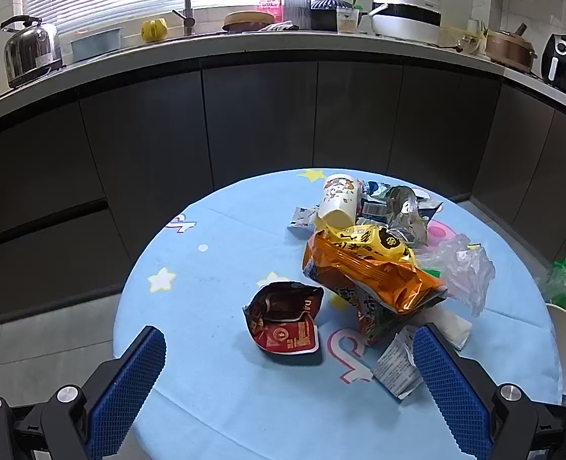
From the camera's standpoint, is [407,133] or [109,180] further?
[407,133]

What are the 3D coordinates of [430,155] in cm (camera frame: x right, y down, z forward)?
(64.3, -33.4, 122.7)

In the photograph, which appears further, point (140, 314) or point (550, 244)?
point (550, 244)

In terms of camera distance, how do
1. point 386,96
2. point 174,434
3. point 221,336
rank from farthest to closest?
point 386,96 > point 221,336 > point 174,434

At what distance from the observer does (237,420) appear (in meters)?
0.230

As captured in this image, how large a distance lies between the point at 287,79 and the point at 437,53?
0.619 metres

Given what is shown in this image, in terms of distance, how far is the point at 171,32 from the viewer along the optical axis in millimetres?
1020

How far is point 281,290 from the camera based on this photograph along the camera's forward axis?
294 millimetres

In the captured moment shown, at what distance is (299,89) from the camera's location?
0.861m

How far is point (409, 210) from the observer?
32.1 centimetres

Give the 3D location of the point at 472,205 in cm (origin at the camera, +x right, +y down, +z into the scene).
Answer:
(106.2, -14.8, 150.7)

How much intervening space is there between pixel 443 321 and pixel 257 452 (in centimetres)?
22.7

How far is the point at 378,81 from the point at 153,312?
3.181ft

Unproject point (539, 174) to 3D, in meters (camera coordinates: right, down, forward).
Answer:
(1.194, -0.279, 1.065)

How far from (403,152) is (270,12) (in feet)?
2.627

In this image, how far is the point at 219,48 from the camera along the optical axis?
706 mm

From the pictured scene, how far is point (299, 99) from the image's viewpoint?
880 mm

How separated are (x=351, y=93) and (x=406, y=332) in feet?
2.894

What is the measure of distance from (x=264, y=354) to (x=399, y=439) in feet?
0.501

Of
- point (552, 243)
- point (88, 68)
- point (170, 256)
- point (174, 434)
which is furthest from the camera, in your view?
point (552, 243)

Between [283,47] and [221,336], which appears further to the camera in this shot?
[283,47]

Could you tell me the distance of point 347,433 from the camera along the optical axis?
218 mm

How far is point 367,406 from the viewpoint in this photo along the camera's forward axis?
0.238 metres
